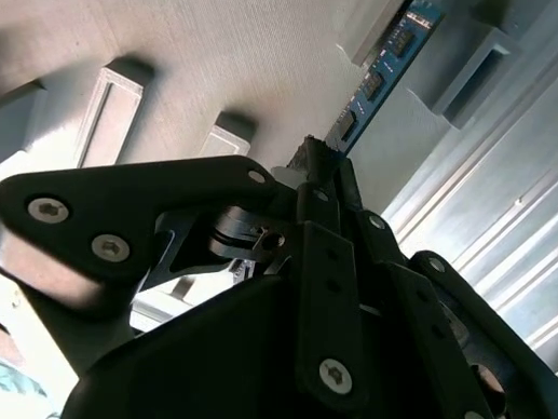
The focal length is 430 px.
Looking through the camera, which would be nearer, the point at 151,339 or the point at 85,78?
the point at 151,339

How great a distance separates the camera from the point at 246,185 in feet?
0.360

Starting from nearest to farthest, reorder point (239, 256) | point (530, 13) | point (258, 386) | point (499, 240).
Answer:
point (258, 386) < point (239, 256) < point (530, 13) < point (499, 240)

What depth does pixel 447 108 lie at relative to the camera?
0.157 meters

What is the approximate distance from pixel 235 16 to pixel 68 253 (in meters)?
0.123

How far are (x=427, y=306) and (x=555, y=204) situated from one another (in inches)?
6.28

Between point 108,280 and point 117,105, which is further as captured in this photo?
point 117,105

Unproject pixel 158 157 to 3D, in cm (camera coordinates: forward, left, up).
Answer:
(19.5, 5.5, 2.4)

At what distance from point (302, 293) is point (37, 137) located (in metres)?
0.167

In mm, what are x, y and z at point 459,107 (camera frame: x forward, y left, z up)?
(155, -67, 38)

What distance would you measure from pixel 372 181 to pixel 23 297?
0.155 metres

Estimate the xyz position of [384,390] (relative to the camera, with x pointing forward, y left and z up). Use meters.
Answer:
(0.075, -0.019, -0.032)

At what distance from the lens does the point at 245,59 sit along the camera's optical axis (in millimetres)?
171

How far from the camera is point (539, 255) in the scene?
0.223 meters

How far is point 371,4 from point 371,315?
113 millimetres

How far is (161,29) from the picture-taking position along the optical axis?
0.543ft

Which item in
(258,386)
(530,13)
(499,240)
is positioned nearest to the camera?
(258,386)

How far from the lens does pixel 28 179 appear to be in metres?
0.080

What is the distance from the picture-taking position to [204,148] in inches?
7.20

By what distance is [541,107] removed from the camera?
7.13 inches

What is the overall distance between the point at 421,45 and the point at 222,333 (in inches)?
4.39

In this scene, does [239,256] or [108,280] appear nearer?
[108,280]

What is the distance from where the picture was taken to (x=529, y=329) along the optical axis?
0.823 feet
